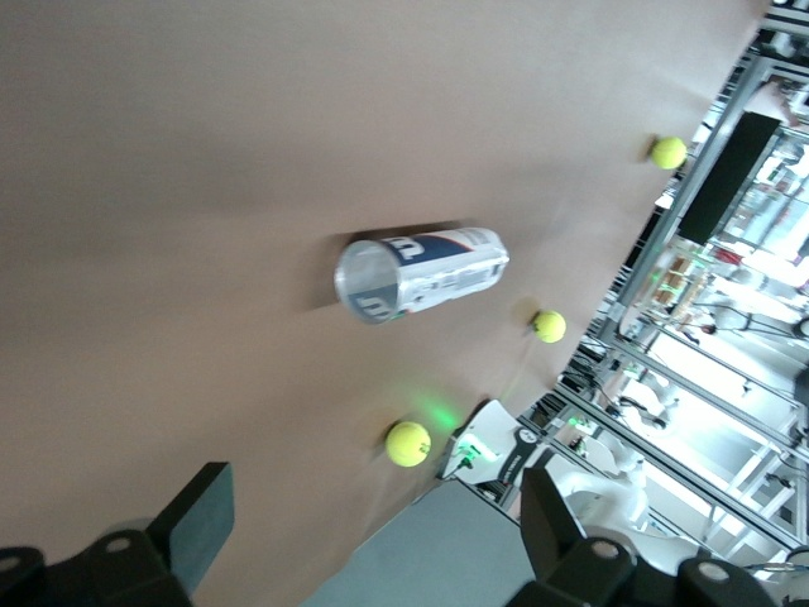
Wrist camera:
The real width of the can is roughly 7.0 centimeters.
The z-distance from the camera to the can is 43.6 centimeters.
